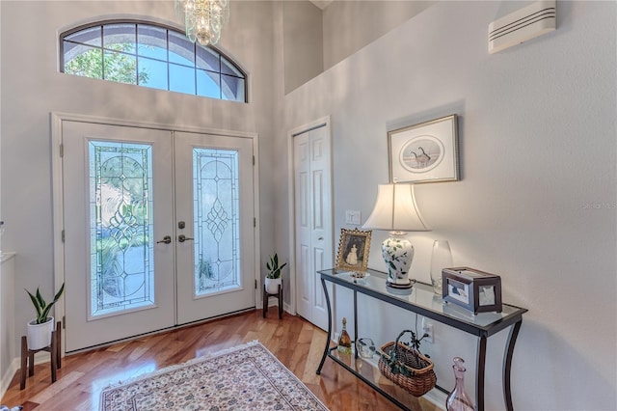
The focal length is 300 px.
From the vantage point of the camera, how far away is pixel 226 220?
10.9ft

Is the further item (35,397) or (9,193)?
(9,193)

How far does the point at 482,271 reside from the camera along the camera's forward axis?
163 centimetres

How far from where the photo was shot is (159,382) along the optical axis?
211 centimetres

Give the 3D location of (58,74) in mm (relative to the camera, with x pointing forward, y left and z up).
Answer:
(2521, 2137, 1116)

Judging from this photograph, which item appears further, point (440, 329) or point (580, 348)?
point (440, 329)

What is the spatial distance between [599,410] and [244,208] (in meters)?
3.05

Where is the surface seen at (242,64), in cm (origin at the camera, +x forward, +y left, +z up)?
(349, 78, 167)

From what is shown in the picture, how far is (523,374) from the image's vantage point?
150 centimetres

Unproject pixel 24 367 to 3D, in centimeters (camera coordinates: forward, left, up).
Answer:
(208, 200, -114)

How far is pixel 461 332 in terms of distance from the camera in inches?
69.5

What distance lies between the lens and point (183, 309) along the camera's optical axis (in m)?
3.06

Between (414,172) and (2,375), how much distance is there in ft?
10.4

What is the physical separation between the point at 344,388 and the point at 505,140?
1863mm

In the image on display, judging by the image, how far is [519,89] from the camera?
151cm

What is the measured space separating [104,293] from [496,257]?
10.3ft

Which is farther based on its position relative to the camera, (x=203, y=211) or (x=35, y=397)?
(x=203, y=211)

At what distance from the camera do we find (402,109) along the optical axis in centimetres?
211

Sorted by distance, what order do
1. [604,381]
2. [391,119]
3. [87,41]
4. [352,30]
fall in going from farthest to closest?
[352,30]
[87,41]
[391,119]
[604,381]

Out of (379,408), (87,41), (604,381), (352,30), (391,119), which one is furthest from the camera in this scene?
(352,30)

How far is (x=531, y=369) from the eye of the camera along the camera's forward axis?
1.48m

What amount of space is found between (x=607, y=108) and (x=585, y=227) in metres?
0.51

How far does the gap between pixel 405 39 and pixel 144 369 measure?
3155 millimetres
